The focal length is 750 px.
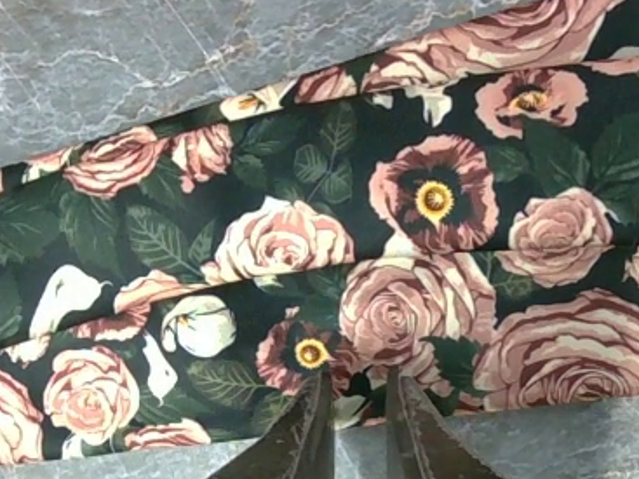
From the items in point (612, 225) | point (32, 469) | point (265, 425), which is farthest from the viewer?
point (32, 469)

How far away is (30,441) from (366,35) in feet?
0.372

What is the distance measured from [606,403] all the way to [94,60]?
0.130m

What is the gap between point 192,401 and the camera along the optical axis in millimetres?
156

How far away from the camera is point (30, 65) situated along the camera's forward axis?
17.6 cm

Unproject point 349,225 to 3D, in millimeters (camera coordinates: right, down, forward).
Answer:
(6, -2, 142)

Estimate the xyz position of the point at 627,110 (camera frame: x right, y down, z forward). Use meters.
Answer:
(0.053, -0.022, 0.129)

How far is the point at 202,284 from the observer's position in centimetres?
15.2

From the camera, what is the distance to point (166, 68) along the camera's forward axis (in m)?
0.167

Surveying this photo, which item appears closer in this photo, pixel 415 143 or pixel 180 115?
pixel 415 143

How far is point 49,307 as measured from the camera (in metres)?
0.160

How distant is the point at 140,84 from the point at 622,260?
0.348 ft

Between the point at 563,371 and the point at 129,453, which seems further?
the point at 129,453

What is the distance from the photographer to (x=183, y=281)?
153mm

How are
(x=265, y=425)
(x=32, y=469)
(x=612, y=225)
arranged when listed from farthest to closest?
(x=32, y=469) → (x=265, y=425) → (x=612, y=225)

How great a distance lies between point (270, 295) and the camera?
0.150 metres

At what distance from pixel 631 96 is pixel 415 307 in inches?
2.09

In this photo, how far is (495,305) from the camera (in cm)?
13.7

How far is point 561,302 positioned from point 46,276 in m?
0.104

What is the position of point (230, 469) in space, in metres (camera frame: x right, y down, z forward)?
(-0.011, 0.030, 0.096)

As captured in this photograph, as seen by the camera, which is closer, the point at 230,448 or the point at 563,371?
the point at 563,371

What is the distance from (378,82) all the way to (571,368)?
2.55 inches

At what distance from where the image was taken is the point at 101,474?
6.68 inches
